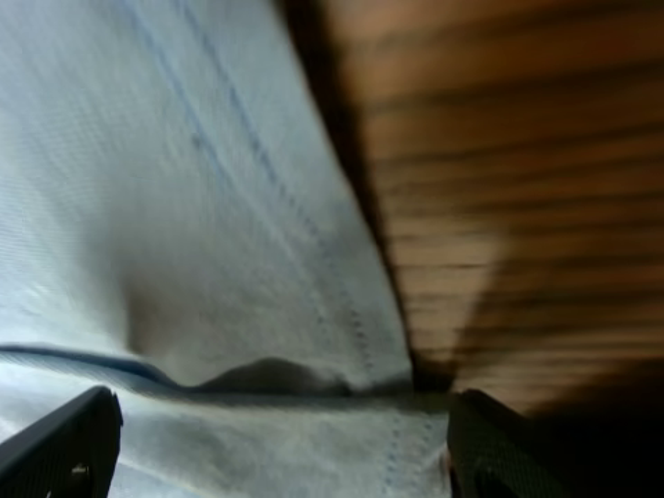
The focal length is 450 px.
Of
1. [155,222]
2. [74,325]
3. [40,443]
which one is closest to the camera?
[40,443]

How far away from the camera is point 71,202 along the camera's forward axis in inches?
3.35

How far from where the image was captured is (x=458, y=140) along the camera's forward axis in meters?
0.07

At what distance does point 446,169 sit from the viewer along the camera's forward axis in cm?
7.5

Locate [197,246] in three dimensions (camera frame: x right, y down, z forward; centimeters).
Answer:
(-2.7, 0.0, 8.8)

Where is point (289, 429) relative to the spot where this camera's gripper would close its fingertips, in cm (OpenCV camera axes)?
(0.0, 1.1, 1.9)

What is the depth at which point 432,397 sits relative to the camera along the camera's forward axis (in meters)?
0.11

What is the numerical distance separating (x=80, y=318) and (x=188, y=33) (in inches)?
2.94

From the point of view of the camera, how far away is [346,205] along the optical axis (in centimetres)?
8.0

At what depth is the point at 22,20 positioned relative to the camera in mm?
65

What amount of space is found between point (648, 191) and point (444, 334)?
1.71 inches

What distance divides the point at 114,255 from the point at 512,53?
81 mm

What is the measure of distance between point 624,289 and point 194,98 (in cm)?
8.0

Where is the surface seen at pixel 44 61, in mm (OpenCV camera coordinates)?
(-47, -31, 68)

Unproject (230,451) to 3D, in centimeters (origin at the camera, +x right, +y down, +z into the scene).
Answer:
(-2.8, 5.6, 12.2)

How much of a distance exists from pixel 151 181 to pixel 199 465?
0.09 meters

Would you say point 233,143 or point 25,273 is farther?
point 25,273

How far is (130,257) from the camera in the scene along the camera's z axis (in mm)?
91

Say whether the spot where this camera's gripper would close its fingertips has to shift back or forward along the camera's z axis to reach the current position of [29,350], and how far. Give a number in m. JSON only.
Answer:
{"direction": "forward", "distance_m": 0.025}

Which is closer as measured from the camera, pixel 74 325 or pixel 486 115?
pixel 486 115

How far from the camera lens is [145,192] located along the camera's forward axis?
0.268 feet

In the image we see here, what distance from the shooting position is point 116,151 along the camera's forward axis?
0.254 feet

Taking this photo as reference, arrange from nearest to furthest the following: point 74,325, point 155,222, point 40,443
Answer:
1. point 40,443
2. point 155,222
3. point 74,325

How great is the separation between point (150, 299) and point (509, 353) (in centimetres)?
7.8

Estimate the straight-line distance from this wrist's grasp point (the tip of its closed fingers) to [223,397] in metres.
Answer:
0.03

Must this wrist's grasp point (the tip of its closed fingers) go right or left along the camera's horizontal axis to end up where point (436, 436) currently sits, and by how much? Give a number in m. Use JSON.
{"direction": "right", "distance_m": 0.035}

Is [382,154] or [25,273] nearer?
[382,154]
